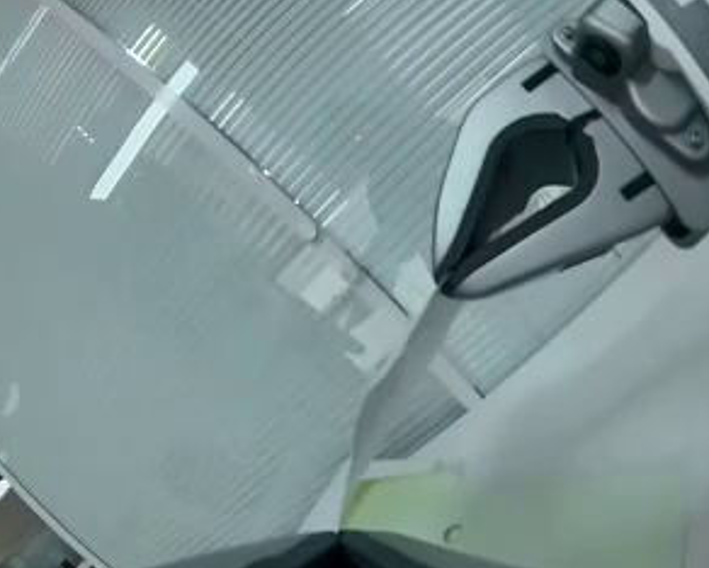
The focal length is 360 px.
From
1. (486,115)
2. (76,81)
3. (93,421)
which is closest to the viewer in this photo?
(486,115)

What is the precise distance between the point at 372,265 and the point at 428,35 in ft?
1.237

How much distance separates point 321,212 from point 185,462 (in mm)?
570

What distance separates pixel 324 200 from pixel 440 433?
411mm

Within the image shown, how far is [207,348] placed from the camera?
2.010ft

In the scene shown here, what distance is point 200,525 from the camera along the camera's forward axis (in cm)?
68.0

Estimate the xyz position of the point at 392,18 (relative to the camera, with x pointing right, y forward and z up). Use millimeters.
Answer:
(62, 532, 419)

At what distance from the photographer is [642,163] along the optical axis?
129mm

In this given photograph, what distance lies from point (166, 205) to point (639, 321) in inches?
28.41

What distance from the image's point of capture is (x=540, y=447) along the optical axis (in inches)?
14.71

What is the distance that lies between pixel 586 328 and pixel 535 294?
4.41 inches

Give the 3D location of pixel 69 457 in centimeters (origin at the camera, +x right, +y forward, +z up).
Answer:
(-67.2, 64.7, -38.3)

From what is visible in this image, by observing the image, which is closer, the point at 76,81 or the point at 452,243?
the point at 452,243

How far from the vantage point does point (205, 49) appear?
20.97 inches

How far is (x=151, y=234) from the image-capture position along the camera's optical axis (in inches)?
22.78

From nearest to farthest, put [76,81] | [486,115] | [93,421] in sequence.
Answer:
[486,115], [76,81], [93,421]

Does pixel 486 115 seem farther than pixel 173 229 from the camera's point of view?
No

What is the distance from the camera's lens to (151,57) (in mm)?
530

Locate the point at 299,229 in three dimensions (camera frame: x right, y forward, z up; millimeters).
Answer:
(-85, 580, 88)

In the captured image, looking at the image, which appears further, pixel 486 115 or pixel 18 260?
pixel 18 260

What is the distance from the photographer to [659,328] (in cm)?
38.0

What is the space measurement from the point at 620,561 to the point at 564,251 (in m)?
0.264

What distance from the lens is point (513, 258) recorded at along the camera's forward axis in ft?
0.513
